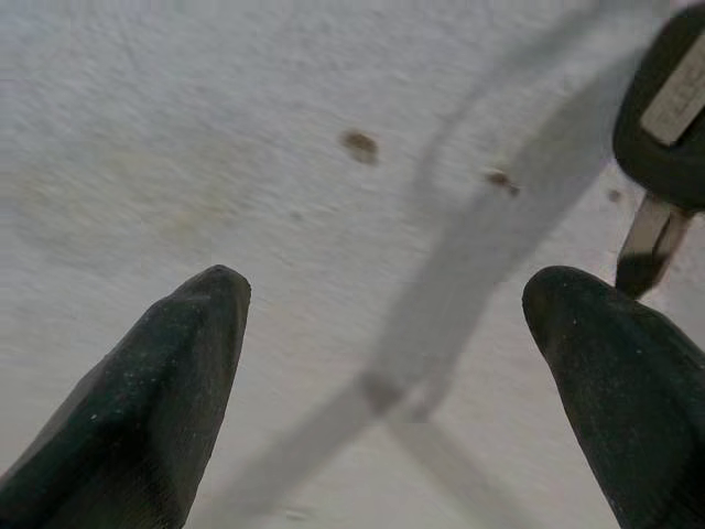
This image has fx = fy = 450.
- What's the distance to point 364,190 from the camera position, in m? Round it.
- That's 0.12 m.
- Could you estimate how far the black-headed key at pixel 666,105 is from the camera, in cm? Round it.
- The depth is 9 cm.
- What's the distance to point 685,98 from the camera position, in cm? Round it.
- Maybe 9 cm.
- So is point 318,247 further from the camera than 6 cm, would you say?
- Yes
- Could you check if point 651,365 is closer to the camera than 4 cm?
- No
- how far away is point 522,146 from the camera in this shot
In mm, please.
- It's 101 mm away.
